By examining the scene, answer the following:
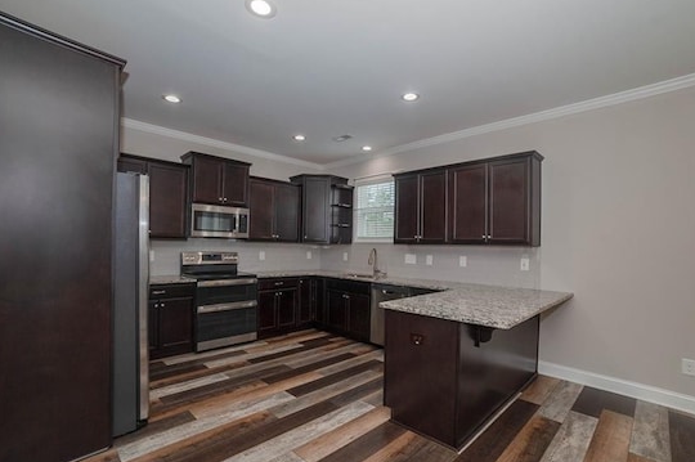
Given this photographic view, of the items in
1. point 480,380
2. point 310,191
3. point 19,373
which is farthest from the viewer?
point 310,191

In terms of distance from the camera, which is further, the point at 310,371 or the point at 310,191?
the point at 310,191

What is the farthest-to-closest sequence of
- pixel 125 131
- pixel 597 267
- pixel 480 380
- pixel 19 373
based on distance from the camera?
1. pixel 125 131
2. pixel 597 267
3. pixel 480 380
4. pixel 19 373

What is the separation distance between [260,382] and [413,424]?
1.53 m

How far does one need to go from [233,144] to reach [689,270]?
5376 millimetres

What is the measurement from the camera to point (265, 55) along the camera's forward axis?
2647 millimetres

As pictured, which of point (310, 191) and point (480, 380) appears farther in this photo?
point (310, 191)

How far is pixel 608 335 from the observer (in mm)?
2928

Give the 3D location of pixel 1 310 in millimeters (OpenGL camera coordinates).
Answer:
(-1766, -417, -1815)

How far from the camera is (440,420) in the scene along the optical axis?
217 centimetres

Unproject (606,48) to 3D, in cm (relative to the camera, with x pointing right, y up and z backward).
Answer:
(186, 130, -231)

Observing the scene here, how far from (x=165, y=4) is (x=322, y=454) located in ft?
9.66

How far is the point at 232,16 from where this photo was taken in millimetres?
2218

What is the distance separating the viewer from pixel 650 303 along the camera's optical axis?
2720 millimetres

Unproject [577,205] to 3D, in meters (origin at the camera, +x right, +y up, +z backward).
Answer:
(2.31, 0.25, -3.19)

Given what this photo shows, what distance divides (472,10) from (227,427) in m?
3.20

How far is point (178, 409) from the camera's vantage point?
2.63 metres

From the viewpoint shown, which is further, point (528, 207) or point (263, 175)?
point (263, 175)

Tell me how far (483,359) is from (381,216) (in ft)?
10.2

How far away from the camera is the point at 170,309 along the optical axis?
388 centimetres

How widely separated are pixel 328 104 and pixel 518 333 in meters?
2.89

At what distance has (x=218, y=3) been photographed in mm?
2114

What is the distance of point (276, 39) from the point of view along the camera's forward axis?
2425mm
